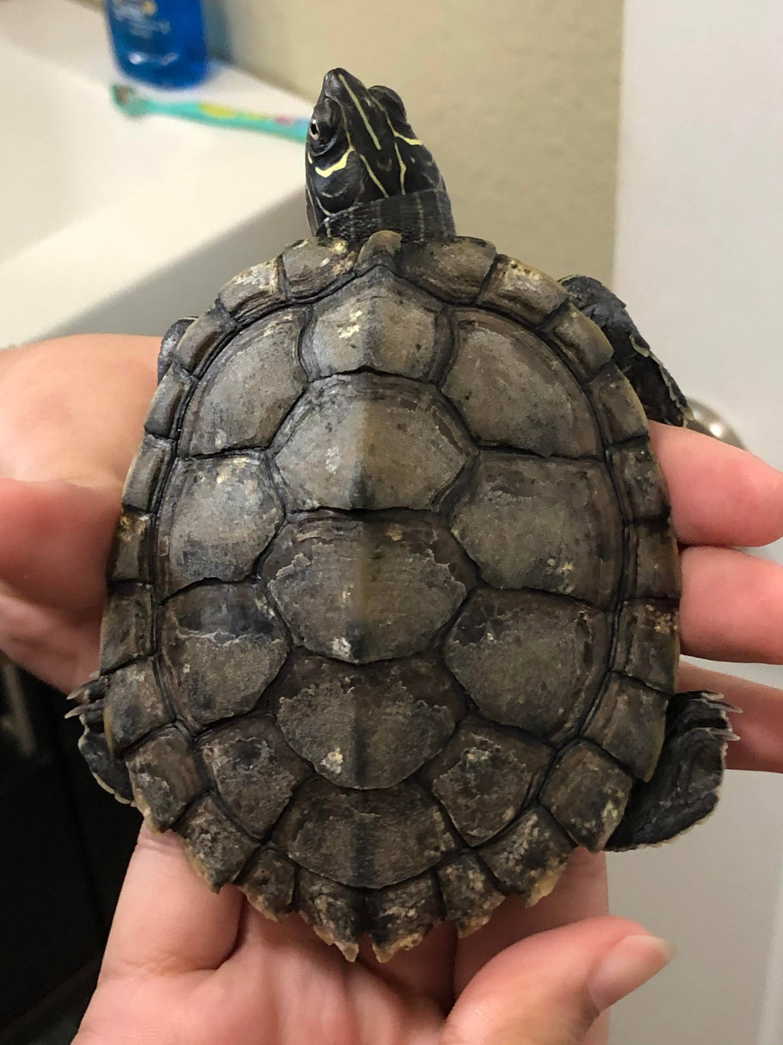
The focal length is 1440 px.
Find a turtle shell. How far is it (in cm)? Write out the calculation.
Position in the image: (387, 588)
Edge pixels: (351, 953), (414, 248)
Size in pixels = √((414 - 351)² + (953 - 248)²) = 708 px
Physical size ≈ 13.3 cm
Depth = focal length × physical size / size in pixels = 1440 × 13.3 / 708 = 27.1 cm
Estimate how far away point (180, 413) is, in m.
0.294
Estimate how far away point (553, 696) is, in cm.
26.9
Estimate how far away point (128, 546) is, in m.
0.290
